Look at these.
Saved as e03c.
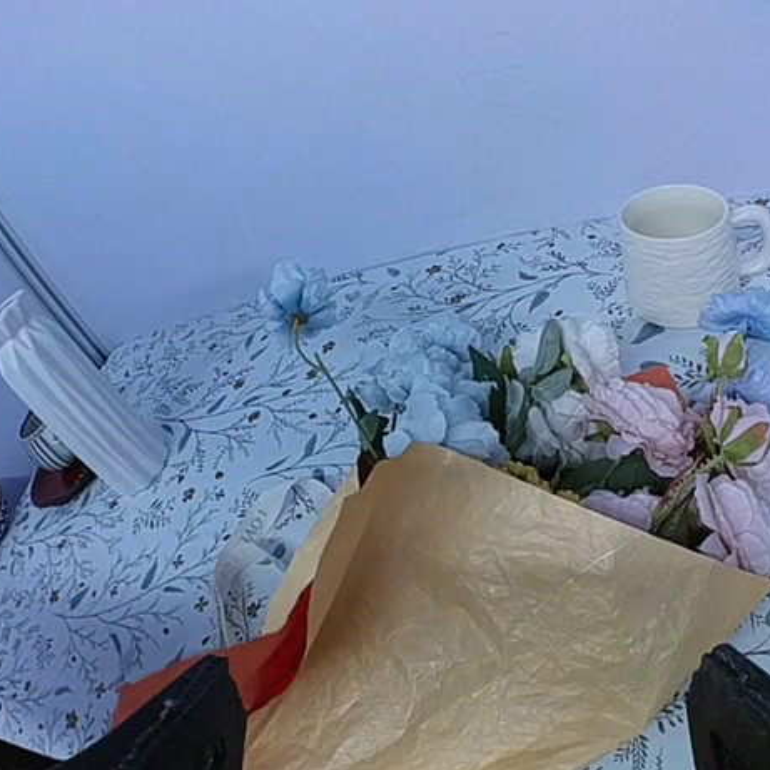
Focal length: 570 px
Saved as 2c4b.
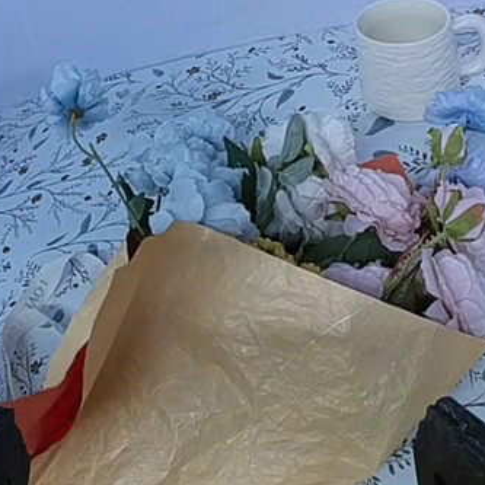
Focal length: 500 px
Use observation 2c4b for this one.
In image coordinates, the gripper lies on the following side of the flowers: left.
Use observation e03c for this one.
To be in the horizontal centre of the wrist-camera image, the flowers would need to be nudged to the left.
